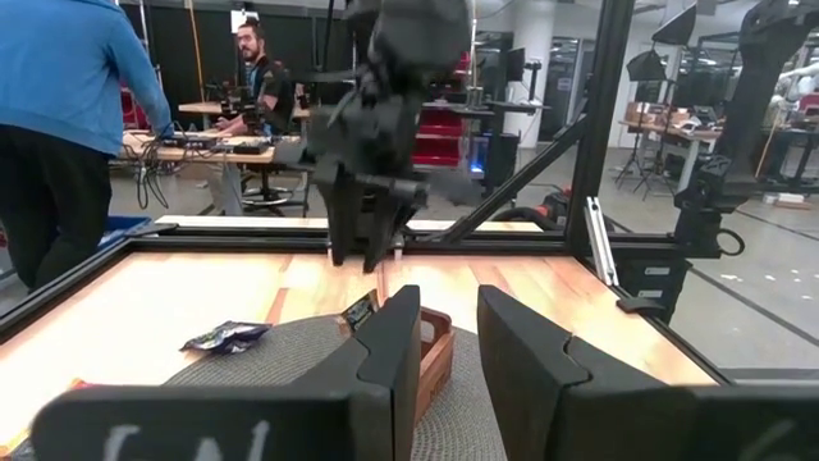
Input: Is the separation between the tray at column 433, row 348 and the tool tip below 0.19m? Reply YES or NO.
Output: NO
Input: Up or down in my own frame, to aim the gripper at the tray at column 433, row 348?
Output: down
